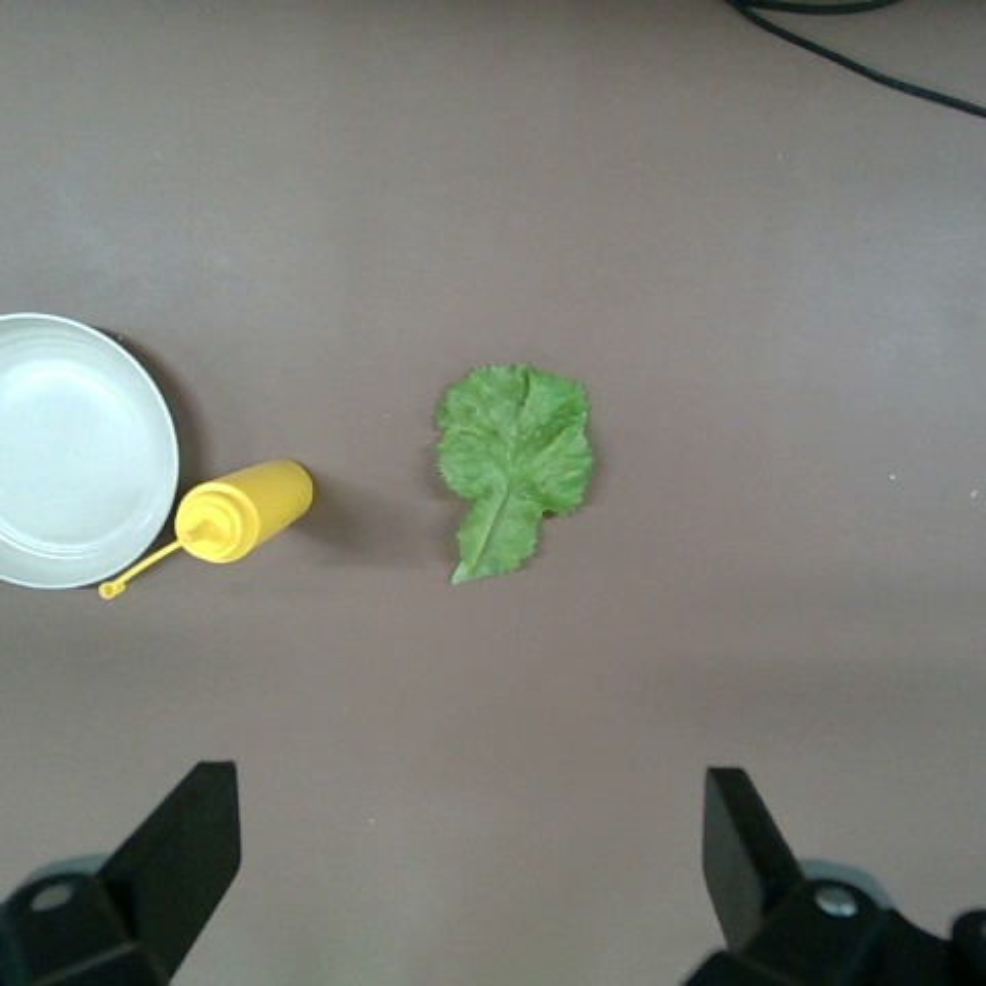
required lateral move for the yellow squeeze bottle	left
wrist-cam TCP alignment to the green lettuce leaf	0.3 cm to the right, 4.4 cm up
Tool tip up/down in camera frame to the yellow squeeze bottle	up
